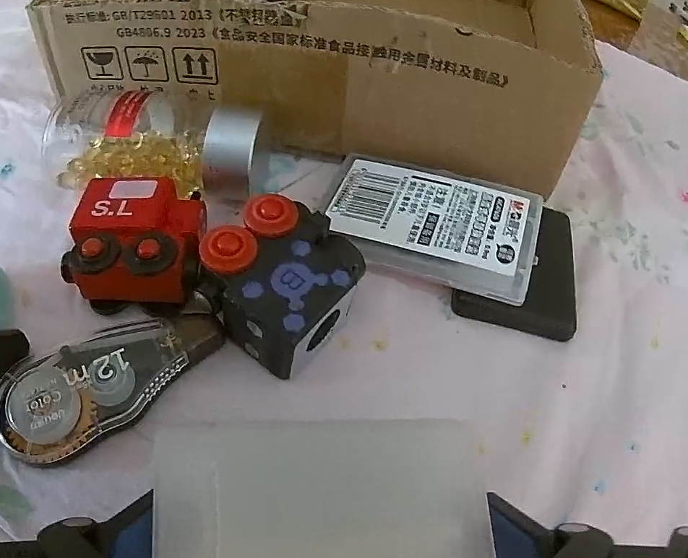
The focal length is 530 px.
Question: Can you estimate how far the frosted translucent plastic box near (324,504) is from the surface at (159,78)? Report lengths in cm.
Answer: Roughly 20.0 centimeters

Question: At what distance from the camera does the frosted translucent plastic box near (324,504) appear? Report lengths in cm.
Answer: Roughly 10.9 centimeters

Question: Tell me the distance between the camera and the surface at (446,115). Report lengths in cm.
Answer: Roughly 21.2 centimeters

Question: the depth at the surface at (422,343)? Report lengths in cm.
Answer: Roughly 19.5 centimeters

Question: Depth to the surface at (154,123), please. Report lengths in cm.
Answer: Roughly 19.7 centimeters

Question: How far off is the surface at (159,78) from whoever took this picture? Report lengths in cm.
Answer: Roughly 22.5 centimeters

